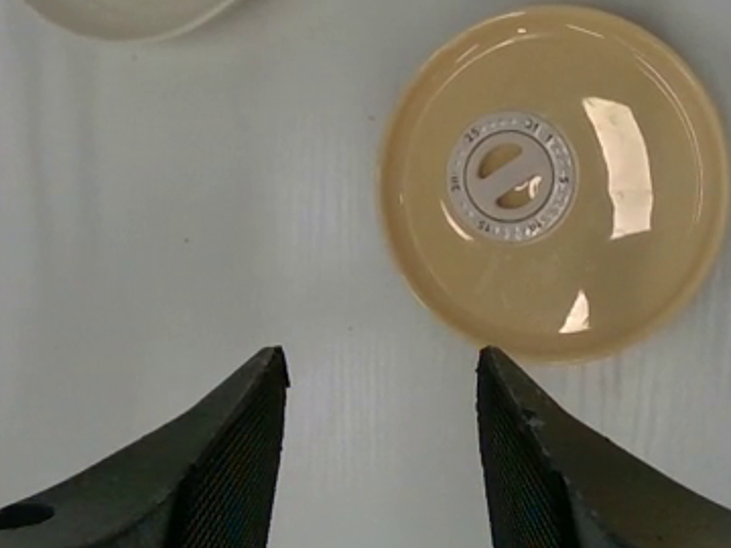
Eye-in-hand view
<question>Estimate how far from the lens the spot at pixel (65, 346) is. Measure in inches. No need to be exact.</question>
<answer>Around 15 in.</answer>
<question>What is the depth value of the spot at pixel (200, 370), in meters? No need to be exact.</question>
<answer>Around 0.35 m.</answer>
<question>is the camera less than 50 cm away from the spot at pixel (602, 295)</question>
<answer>Yes.</answer>
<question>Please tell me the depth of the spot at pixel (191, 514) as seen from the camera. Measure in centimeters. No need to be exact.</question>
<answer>Around 8 cm.</answer>
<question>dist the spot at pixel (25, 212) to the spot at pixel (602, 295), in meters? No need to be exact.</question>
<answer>Around 0.28 m.</answer>
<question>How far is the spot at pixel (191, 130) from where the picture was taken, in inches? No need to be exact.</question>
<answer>Around 13 in.</answer>
